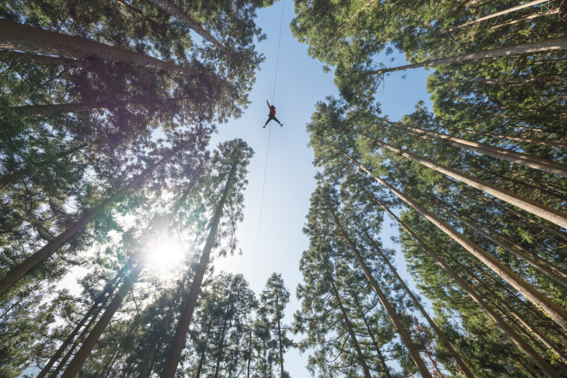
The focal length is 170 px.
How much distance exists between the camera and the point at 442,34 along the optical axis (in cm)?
896

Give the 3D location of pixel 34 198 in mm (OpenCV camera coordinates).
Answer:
(-10612, 424, 7398)

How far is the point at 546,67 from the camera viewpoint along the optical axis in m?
8.59

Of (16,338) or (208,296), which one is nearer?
(16,338)

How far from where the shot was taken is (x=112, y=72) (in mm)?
6730

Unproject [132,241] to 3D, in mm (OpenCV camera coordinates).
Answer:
(-7938, 2738, 9148)

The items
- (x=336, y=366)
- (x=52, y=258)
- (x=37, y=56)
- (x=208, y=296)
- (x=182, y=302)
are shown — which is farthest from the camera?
(x=208, y=296)

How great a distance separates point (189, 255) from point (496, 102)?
2149 centimetres

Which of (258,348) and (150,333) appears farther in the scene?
(258,348)

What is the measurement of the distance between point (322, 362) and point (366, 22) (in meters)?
19.4

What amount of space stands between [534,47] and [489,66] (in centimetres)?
802

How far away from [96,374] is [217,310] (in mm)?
6916

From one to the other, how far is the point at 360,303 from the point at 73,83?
18727 millimetres

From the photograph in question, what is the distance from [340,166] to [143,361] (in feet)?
62.2

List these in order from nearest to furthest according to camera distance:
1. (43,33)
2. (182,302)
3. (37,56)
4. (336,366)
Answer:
(43,33)
(37,56)
(336,366)
(182,302)

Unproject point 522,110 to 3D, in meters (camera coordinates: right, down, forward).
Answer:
(13.27, -4.36, 9.63)

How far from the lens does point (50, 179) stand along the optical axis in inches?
268

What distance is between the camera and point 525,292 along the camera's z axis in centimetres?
406

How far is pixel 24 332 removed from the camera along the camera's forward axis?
9.22 meters

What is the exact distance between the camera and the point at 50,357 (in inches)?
380

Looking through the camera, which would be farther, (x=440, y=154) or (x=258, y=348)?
(x=258, y=348)

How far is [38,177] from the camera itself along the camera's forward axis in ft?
21.9

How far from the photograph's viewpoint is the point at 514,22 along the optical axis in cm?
781
